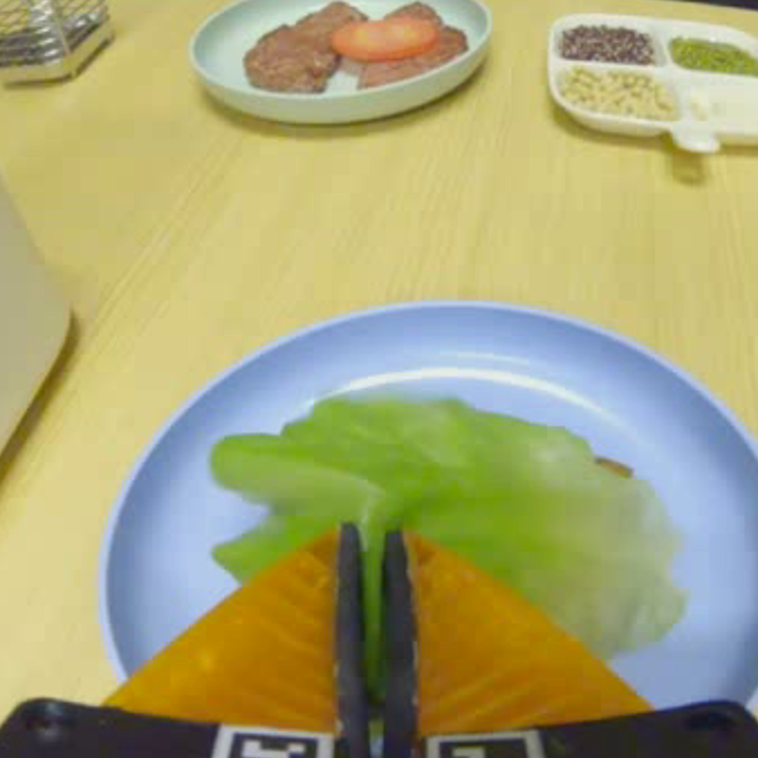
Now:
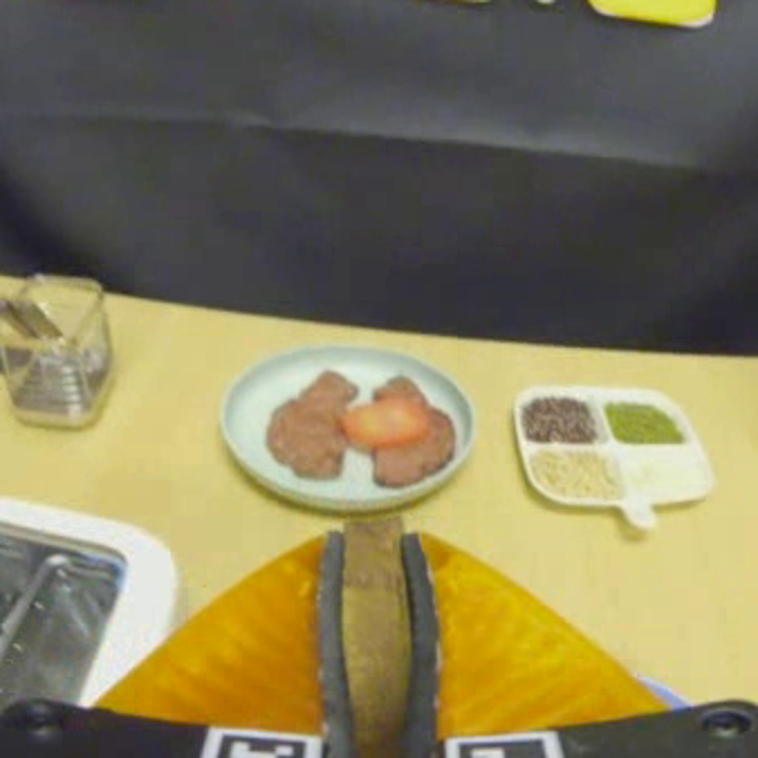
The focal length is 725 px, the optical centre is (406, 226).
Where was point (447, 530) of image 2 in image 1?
[441, 152]
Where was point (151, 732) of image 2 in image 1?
on the gripper
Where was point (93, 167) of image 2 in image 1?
out of view
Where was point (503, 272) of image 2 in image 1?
out of view
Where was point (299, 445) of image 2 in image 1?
[277, 63]
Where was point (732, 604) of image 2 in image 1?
out of view
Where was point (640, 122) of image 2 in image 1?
out of view
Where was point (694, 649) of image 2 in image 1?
[756, 322]
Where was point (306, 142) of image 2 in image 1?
out of view
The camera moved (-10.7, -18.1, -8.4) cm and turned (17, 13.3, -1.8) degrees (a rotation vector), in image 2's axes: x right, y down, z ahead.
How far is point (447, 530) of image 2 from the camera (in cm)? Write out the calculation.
Match in image 1: (441, 152)
Lens distortion: too large to triangulate
Depth: about 47.4 cm
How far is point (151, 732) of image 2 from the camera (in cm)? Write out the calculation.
Match in image 1: it moves with the camera, so can't triangulate
Depth: about 6.3 cm
